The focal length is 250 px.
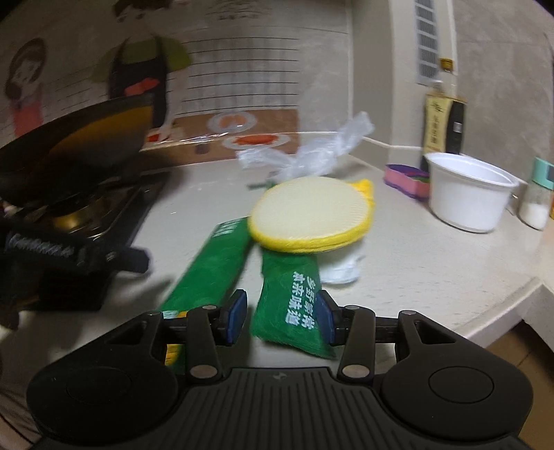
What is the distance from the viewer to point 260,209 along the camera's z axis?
23.7 centimetres

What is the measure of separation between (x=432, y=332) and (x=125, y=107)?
0.344m

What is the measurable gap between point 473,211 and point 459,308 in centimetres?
15.7

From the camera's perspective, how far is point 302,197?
23.9cm

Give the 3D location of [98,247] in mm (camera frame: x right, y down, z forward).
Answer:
(-103, 7, 121)

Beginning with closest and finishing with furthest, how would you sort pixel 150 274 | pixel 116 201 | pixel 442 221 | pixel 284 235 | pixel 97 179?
pixel 284 235 < pixel 150 274 < pixel 97 179 < pixel 442 221 < pixel 116 201

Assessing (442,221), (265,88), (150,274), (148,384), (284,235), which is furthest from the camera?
(265,88)

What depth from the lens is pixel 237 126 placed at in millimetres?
593

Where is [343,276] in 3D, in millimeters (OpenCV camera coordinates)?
(53, 35, 207)

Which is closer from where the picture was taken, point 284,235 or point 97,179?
point 284,235

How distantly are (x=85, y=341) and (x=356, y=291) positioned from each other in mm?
228

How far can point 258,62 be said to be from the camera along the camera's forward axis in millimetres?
526

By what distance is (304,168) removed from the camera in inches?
14.50

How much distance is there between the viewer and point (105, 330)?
0.533ft

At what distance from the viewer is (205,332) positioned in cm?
7.6

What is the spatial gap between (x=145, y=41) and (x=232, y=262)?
0.606 m

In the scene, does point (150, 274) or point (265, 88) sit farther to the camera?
point (265, 88)

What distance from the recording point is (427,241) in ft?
0.873

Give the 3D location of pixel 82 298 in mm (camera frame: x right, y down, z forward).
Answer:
(-182, 60, 184)

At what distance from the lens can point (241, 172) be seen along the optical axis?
0.512 m

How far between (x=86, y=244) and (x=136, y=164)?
0.553m

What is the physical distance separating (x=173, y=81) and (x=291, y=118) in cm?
31.2

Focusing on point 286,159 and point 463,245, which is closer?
point 463,245
